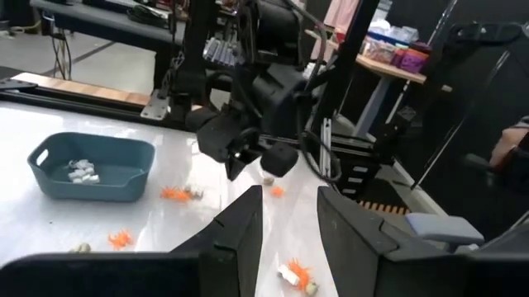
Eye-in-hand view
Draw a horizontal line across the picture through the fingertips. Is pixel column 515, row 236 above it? No
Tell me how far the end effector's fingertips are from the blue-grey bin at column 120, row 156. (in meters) 0.440m
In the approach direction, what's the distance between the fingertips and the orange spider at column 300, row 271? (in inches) 8.2in
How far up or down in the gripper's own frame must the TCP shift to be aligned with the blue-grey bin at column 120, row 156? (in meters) Down by 0.111m
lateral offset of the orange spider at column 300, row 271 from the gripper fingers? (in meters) Right by 0.038m
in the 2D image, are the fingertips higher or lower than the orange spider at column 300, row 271 Higher
